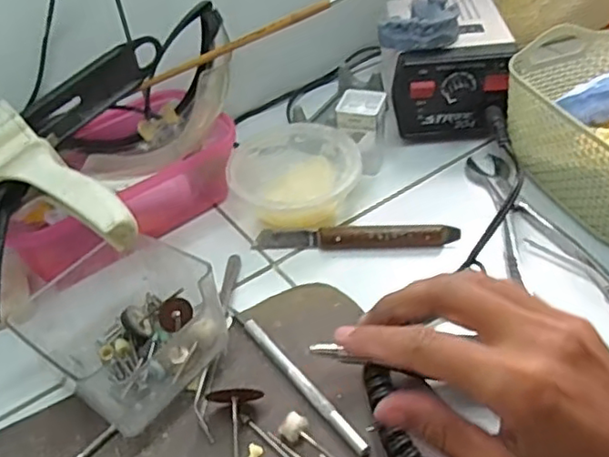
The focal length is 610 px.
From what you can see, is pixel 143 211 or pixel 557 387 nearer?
pixel 557 387

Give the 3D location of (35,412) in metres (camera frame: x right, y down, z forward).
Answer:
(-0.166, 0.114, 0.375)

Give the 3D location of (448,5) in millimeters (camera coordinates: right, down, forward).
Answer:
(121, -188, 516)

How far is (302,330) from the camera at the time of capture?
0.407 m

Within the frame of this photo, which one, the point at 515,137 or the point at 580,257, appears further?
the point at 515,137

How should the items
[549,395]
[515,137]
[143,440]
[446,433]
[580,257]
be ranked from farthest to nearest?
[515,137], [580,257], [143,440], [446,433], [549,395]

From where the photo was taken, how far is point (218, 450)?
13.60 inches

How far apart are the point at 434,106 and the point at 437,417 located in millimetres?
316

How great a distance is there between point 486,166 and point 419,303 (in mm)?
270

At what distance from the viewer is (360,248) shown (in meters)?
0.449

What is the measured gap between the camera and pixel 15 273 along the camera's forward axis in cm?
43.6

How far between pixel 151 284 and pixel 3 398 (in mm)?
129

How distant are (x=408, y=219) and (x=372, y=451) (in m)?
0.221

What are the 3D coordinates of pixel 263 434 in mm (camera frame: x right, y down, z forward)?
(-24, 117, 349)

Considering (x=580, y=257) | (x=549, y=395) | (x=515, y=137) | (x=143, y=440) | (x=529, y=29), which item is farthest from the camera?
(x=529, y=29)

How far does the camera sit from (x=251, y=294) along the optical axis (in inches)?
17.05

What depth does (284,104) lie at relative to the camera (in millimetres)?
587

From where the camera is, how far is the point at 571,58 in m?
0.503

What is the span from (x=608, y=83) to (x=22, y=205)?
435 millimetres

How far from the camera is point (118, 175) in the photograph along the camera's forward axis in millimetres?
445

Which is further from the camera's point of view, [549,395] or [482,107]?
[482,107]

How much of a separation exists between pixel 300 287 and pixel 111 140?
207 millimetres

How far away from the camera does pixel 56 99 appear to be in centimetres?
43.2
